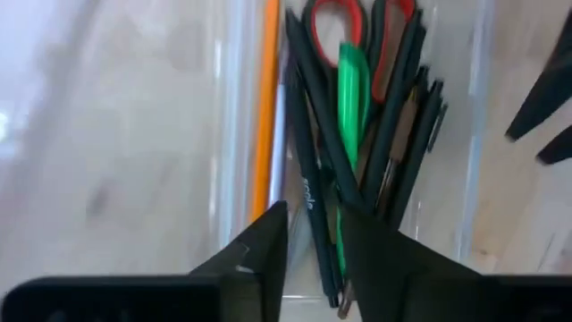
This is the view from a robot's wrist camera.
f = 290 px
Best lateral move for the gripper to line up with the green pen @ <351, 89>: right.
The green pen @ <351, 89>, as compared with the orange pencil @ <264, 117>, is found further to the right in the image.
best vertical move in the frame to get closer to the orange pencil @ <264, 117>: up
